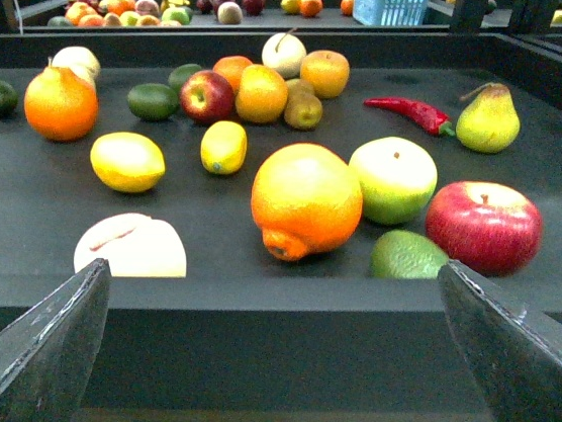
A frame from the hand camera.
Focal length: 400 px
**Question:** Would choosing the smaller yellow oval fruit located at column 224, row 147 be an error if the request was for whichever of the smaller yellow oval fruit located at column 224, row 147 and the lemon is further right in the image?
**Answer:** No.

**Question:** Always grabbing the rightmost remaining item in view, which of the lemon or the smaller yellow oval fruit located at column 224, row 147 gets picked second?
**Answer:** The lemon.

